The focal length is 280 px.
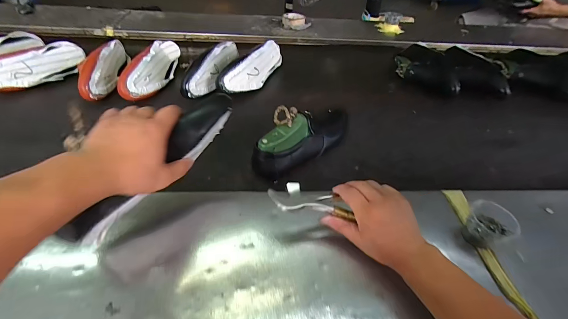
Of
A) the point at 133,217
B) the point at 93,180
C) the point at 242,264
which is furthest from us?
the point at 133,217

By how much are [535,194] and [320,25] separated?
988 mm

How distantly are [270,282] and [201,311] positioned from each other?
0.299ft

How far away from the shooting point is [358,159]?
59.8 cm

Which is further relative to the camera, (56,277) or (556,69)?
(556,69)

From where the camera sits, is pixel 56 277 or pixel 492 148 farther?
pixel 492 148

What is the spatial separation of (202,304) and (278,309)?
9.4 centimetres

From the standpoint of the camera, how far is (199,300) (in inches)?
13.65

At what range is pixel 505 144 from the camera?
675 millimetres

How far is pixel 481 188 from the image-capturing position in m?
0.621

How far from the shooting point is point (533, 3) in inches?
51.69

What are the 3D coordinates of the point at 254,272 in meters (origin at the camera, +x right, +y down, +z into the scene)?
(-0.041, 0.155, 0.376)

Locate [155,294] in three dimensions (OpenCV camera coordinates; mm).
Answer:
(-165, 173, 353)

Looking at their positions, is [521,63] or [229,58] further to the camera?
[521,63]

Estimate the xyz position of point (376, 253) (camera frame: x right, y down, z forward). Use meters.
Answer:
(0.122, 0.124, 0.363)

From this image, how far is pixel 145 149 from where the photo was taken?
30.0cm

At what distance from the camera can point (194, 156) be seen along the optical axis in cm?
38.4

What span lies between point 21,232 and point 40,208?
0.069 ft

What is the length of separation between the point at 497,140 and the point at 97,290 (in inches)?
34.12

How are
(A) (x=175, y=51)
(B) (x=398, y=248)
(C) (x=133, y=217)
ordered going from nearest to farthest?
(B) (x=398, y=248)
(C) (x=133, y=217)
(A) (x=175, y=51)

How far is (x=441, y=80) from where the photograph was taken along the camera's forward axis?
2.543 ft

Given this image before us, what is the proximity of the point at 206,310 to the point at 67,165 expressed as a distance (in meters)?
0.226

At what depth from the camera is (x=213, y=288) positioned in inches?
14.08
